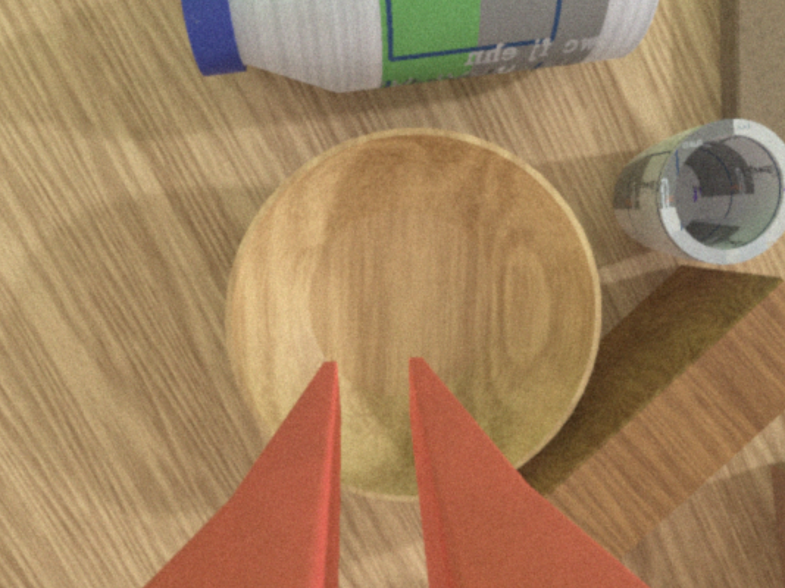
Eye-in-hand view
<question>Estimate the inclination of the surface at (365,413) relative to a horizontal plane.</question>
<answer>around 45 degrees</answer>
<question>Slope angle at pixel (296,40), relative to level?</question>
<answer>around 45 degrees</answer>
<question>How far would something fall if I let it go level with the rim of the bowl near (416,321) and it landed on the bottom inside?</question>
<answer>around 3.6 cm</answer>
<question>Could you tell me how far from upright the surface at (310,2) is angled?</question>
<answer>around 63 degrees</answer>
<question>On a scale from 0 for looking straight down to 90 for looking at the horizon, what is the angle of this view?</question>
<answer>around 9 degrees</answer>
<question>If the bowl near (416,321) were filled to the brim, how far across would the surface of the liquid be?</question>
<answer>around 11.2 cm</answer>
